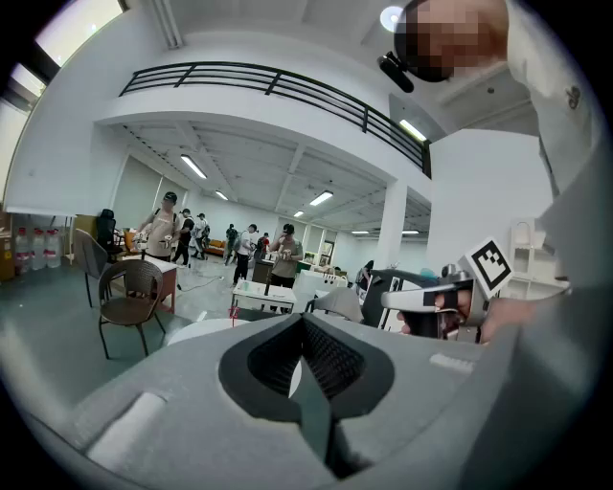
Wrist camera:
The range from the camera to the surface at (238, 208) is 497.2 centimetres.
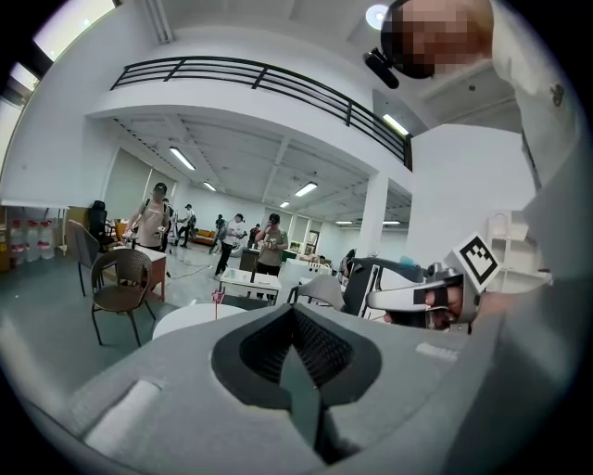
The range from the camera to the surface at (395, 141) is 225.1 centimetres.
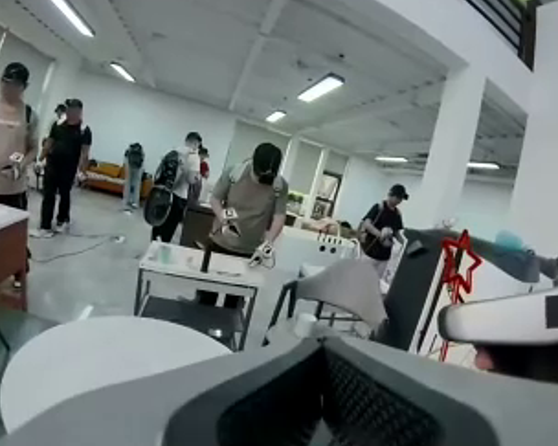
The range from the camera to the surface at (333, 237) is 468.1 centimetres.
